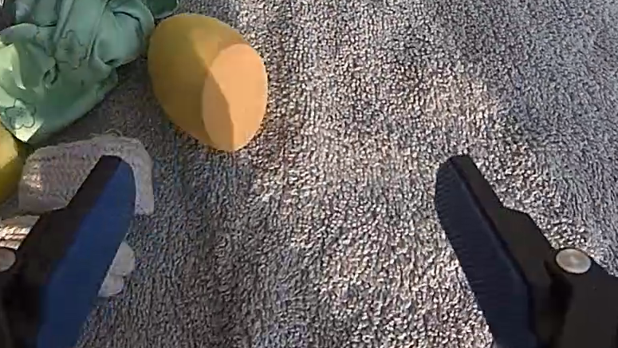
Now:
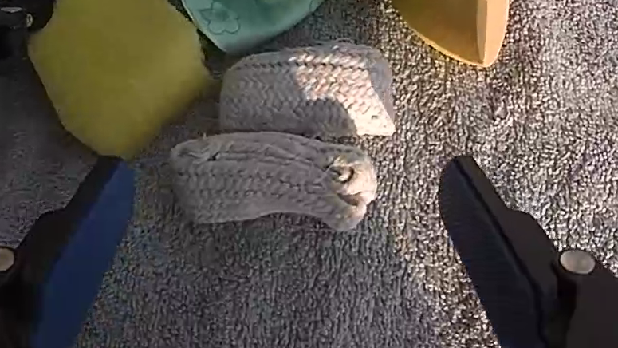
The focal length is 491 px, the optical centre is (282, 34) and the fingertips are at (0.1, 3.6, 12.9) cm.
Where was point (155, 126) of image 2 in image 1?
out of view
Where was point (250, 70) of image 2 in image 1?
[35, 163]
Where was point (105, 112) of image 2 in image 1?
out of view
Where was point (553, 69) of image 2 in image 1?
[316, 143]
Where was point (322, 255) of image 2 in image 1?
[101, 313]
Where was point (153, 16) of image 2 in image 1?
out of view
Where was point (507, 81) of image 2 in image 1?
[268, 157]
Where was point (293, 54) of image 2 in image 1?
[64, 149]
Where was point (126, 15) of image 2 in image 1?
out of view
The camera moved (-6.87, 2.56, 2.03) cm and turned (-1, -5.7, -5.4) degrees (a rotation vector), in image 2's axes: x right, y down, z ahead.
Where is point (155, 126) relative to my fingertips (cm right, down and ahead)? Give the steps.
In image 1: out of view, so can't triangulate
Depth: about 14.8 cm
Right of the camera: about -4.0 cm
Down from the camera: about 2.9 cm
From the fingertips = (right, down, depth) - fingertips = (-4.0, 2.9, 14.8) - (0.1, 3.6, 12.9) = (-4.1, -0.7, 1.9) cm
Would the fingertips close on that exact spot? no
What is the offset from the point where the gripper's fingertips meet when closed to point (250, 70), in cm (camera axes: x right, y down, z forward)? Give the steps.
In image 1: (35, 163)
Lens distortion: too large to triangulate
Depth: about 14.8 cm
Right of the camera = (x - centre x) * depth / focal length = (250 - 282) * 14.8 / 491 = -1.0 cm
Down from the camera = (y - centre y) * depth / focal length = (70 - 34) * 14.8 / 491 = 1.1 cm
From the fingertips = (right, down, depth) - fingertips = (-1.0, 1.1, 14.8) - (0.1, 3.6, 12.9) = (-1.1, -2.5, 1.9) cm
Would the fingertips close on that exact spot? no
